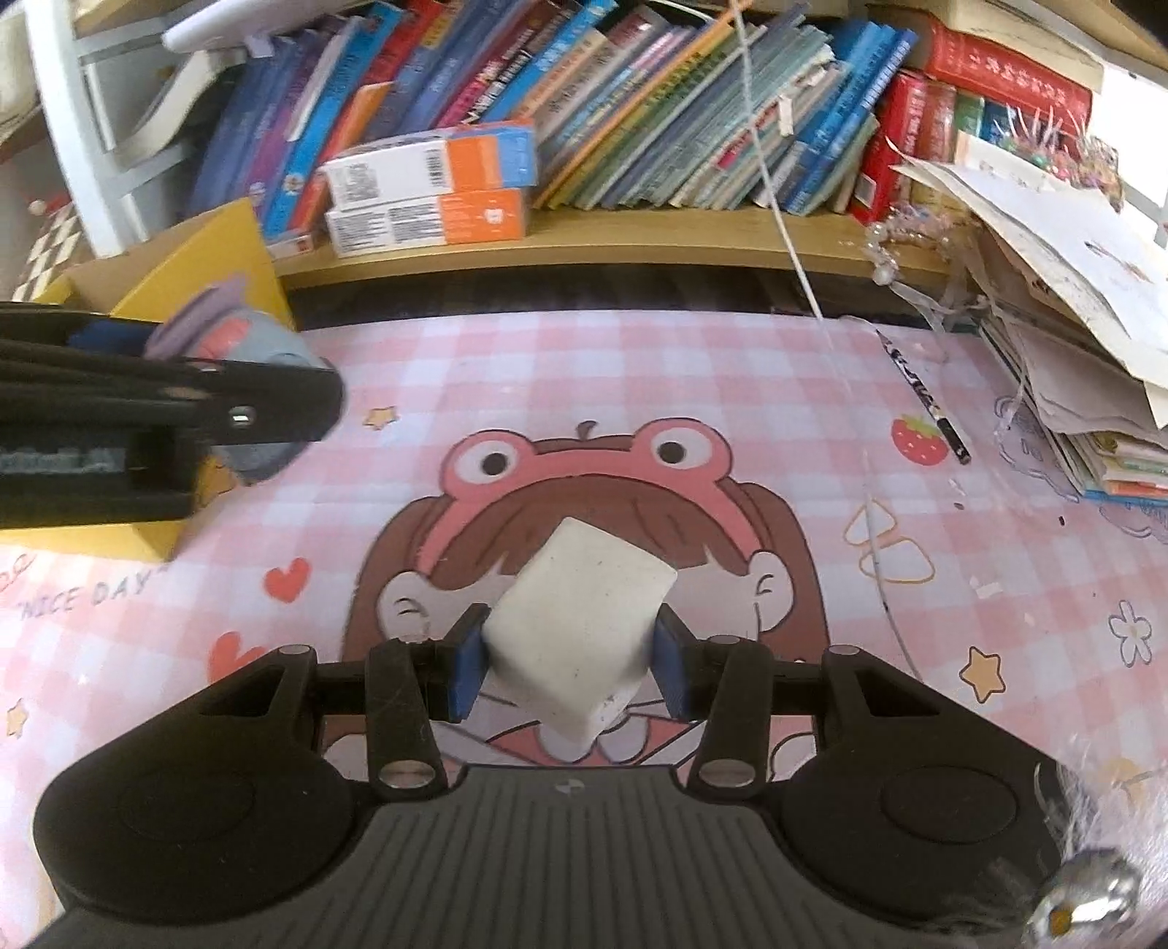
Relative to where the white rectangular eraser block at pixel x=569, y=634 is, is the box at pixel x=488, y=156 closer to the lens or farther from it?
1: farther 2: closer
1: farther
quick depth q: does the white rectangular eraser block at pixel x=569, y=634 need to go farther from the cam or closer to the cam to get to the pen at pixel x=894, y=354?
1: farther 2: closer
1: farther
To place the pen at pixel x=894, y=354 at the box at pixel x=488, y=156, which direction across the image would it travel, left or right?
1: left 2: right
1: left
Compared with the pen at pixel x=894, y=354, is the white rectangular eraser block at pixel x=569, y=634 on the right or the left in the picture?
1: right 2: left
2: left
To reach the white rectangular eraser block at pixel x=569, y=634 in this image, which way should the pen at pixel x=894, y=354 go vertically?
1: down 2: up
1: down
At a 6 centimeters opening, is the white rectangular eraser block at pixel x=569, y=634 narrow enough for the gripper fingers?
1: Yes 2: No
1: Yes
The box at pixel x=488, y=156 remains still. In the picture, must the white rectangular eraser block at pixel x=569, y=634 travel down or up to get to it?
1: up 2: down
1: up
